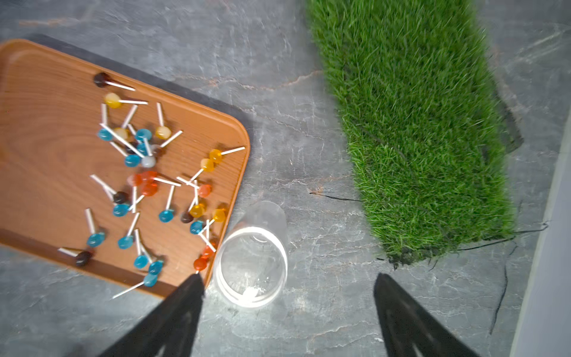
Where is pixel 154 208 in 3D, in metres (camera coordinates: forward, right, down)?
(0.248, -0.164, 0.040)

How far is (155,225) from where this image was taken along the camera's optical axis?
0.249m

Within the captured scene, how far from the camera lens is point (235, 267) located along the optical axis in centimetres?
15.0

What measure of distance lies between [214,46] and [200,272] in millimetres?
262

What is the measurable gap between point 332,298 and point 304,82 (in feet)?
0.861

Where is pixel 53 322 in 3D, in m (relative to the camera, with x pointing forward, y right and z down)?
(0.253, -0.295, 0.176)

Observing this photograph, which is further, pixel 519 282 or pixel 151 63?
pixel 519 282

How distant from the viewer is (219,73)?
247mm

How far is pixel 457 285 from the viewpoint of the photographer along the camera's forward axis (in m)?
0.268

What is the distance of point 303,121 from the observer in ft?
0.827

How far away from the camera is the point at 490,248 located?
26.7 centimetres

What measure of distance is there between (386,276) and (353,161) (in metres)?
0.152

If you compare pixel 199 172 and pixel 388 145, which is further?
pixel 199 172

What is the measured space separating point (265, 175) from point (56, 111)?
10.22 inches

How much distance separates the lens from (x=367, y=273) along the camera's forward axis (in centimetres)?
26.3

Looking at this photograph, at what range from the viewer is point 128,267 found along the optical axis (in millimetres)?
251

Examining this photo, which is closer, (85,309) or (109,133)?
(109,133)
